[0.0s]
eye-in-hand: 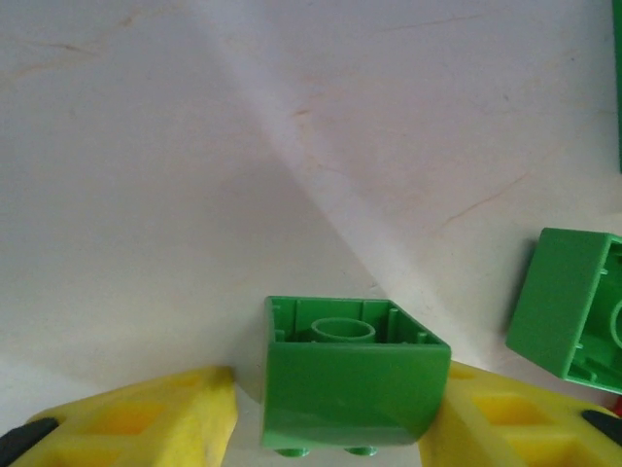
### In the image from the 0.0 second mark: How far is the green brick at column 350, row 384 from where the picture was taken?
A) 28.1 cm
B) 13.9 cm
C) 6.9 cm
C) 6.9 cm

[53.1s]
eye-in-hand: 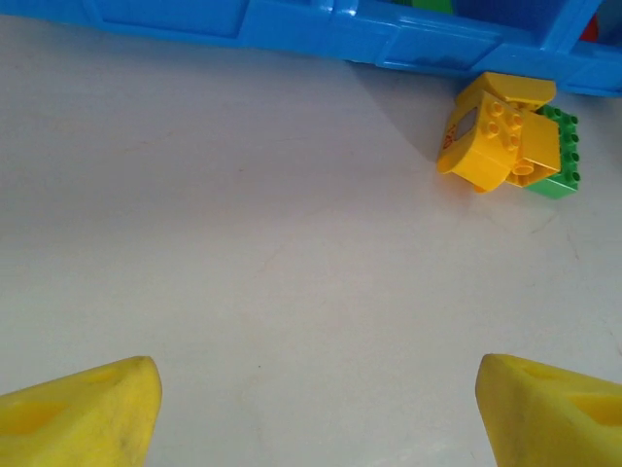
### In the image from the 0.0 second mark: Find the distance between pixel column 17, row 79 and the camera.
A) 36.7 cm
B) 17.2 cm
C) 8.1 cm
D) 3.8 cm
C) 8.1 cm

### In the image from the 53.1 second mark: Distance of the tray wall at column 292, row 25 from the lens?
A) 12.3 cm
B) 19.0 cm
B) 19.0 cm

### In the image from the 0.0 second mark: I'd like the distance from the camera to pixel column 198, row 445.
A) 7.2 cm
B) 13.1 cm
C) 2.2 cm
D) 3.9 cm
A) 7.2 cm

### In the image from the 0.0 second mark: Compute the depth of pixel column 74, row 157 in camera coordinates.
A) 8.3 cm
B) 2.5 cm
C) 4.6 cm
A) 8.3 cm

